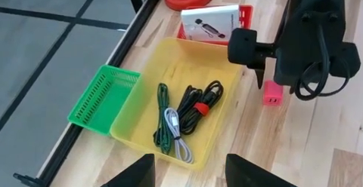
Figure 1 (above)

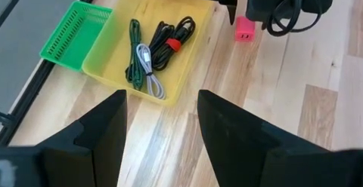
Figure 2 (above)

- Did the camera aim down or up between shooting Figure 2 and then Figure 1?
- Up.
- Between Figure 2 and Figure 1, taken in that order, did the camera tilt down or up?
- Up.
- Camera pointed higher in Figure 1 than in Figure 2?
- Yes.
